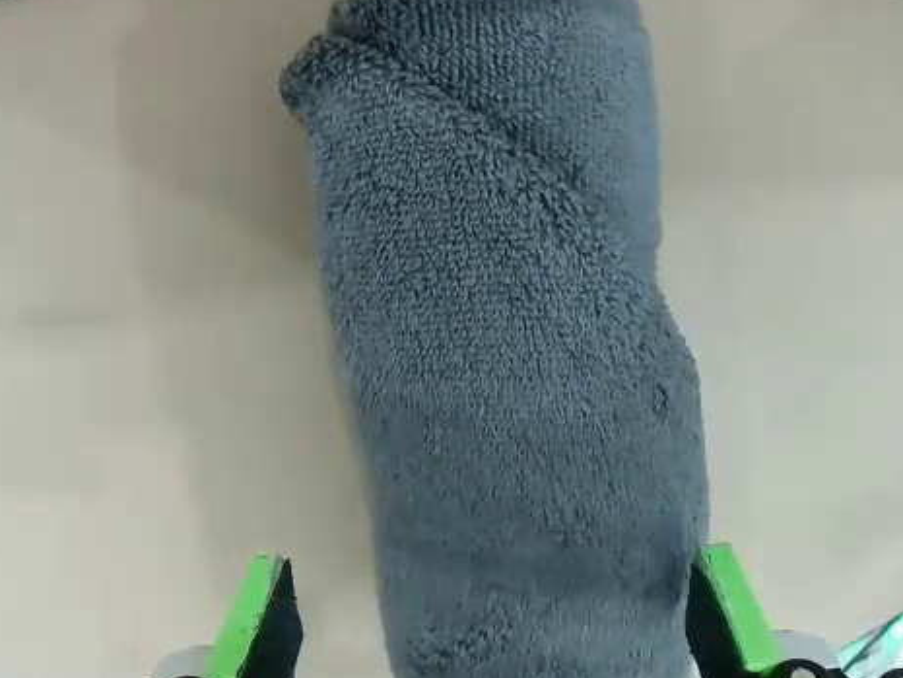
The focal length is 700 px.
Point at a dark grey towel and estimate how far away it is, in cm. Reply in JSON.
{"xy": [515, 420], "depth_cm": 13.5}
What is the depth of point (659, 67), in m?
0.210
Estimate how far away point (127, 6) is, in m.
0.155
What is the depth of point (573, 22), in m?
0.128
